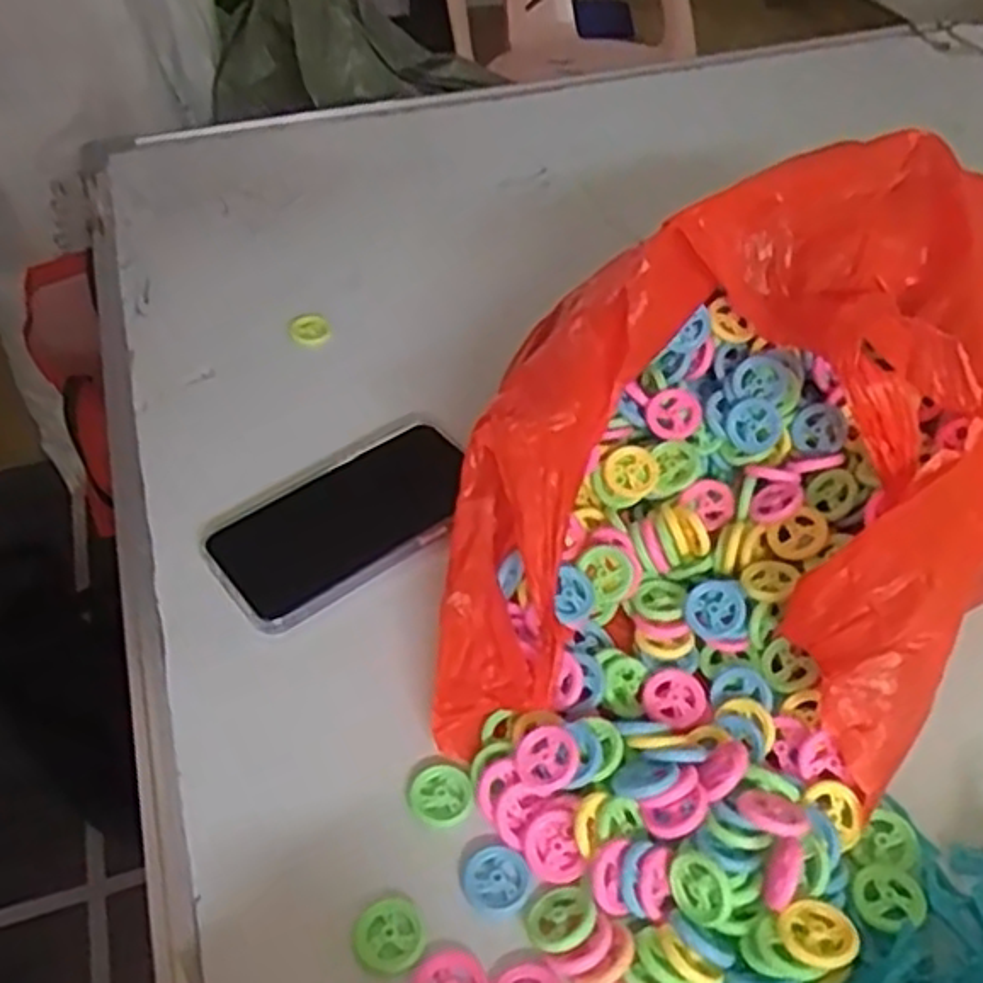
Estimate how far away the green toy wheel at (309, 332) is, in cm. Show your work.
Edges: (288, 330), (331, 330)
Actual size across the line of sight ≈ 3.1 cm
Apparent size = 331 − 288 = 43 px
Focal length ≈ 950 px
Distance = focal length × actual size ÷ apparent size = 950 × 3.1 ÷ 43 = 68.5 cm
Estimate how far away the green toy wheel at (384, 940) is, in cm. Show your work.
Edges: (388, 894), (389, 977)
Actual size across the line of sight ≈ 3.5 cm
Apparent size = √((389 − 388)² + (977 − 894)²) = 83 px
Distance = focal length × actual size ÷ apparent size = 950 × 3.5 ÷ 83 = 40.1 cm
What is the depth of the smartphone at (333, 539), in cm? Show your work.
Edges: (226, 587), (462, 454)
Actual size across the line of sight ≈ 15.7 cm
Apparent size = √((462 − 226)² + (587 − 454)²) = 271 px
Distance = focal length × actual size ÷ apparent size = 950 × 15.7 ÷ 271 = 55.0 cm
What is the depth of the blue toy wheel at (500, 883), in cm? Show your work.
Edges: (459, 878), (532, 878)
Actual size across the line of sight ≈ 3.1 cm
Apparent size = 532 − 459 = 73 px
Distance = focal length × actual size ÷ apparent size = 950 × 3.1 ÷ 73 = 40.3 cm
